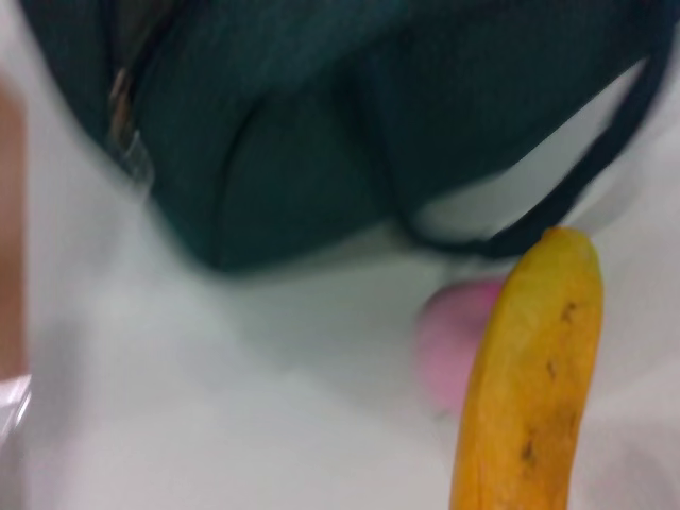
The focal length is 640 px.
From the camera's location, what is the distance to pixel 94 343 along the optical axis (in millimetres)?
349

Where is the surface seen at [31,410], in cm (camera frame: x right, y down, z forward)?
(-16.2, 7.9, 33.4)

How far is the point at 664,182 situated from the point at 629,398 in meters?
0.14

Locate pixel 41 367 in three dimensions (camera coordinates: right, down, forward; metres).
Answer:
(-0.161, 0.058, 0.344)

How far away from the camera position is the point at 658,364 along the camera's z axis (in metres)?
0.35

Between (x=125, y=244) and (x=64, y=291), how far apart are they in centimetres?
4.1

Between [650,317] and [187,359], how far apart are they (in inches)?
10.11

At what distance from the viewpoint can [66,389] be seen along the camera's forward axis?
34.0 centimetres

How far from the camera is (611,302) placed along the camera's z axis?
1.198 feet

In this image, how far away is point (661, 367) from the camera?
35.3 cm

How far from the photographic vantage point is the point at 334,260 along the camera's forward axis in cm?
36.7

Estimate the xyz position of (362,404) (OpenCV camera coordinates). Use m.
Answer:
(0.008, 0.077, 0.338)

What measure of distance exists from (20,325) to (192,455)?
121 mm

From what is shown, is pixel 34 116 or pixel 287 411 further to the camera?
pixel 34 116

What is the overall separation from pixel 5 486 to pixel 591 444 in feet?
0.97

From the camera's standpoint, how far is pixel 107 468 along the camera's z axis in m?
0.33

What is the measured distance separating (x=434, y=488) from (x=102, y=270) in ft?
0.70

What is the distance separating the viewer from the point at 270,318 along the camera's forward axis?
354 millimetres

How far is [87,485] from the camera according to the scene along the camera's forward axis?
1.056 feet
